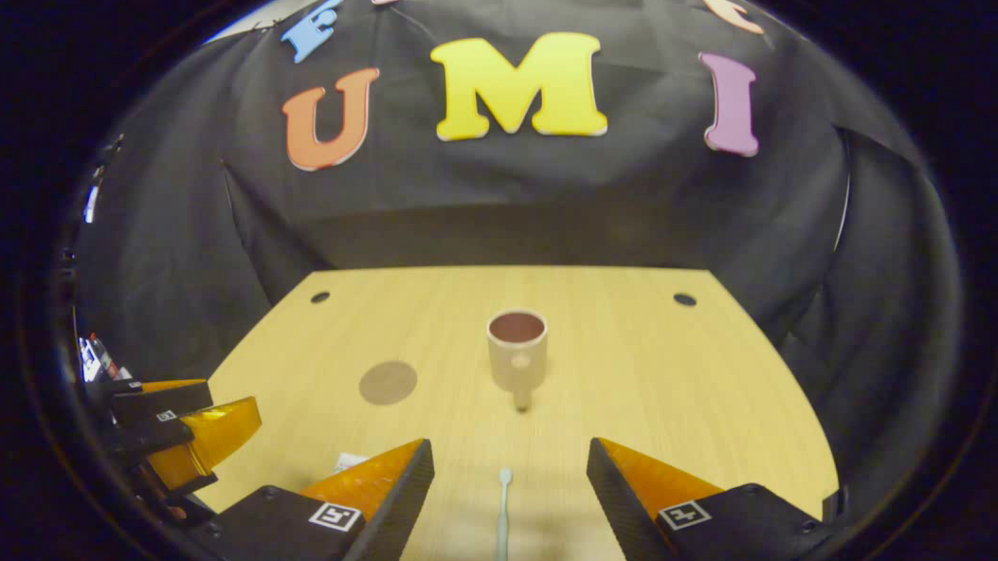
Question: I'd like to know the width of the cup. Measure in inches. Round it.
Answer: 3

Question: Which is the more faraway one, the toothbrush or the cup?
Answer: cup

